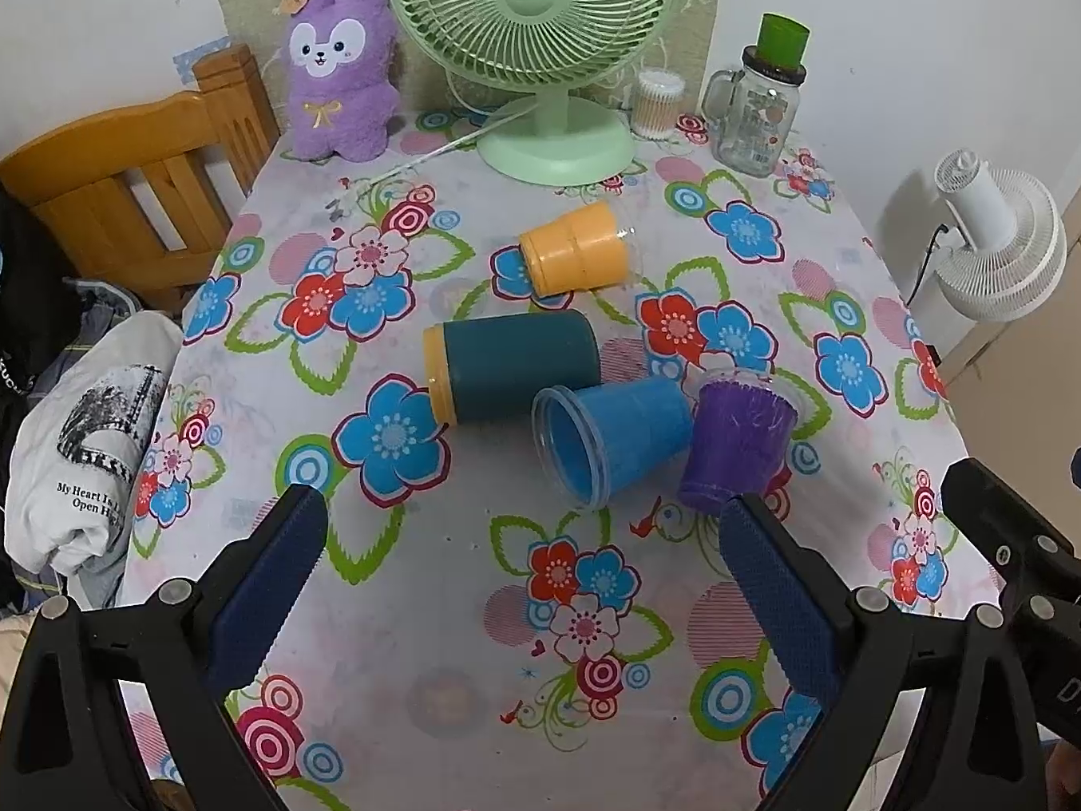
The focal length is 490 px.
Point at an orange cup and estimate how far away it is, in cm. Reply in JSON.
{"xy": [578, 258], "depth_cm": 35.7}
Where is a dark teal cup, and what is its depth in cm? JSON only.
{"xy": [515, 362], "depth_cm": 30.3}
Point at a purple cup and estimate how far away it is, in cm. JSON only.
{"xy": [738, 443], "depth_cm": 26.6}
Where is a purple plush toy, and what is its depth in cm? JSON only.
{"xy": [338, 67], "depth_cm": 42.6}
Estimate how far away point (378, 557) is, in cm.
28.2
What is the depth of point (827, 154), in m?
0.620
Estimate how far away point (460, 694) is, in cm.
23.5
